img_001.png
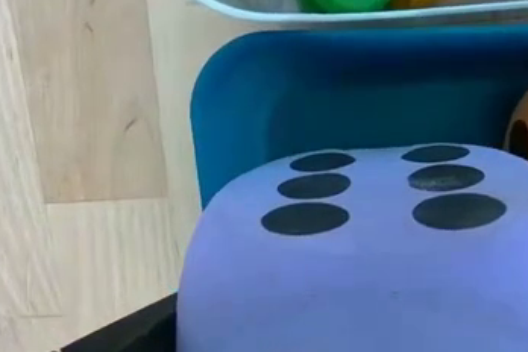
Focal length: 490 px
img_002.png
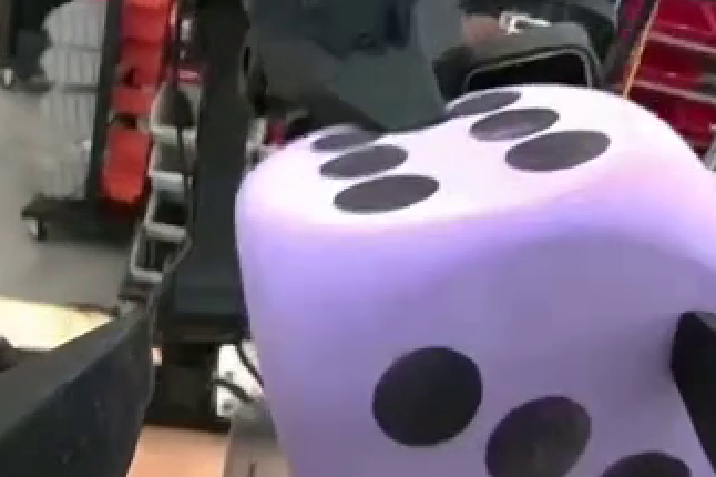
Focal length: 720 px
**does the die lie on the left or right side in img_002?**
Right

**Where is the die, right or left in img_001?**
Right

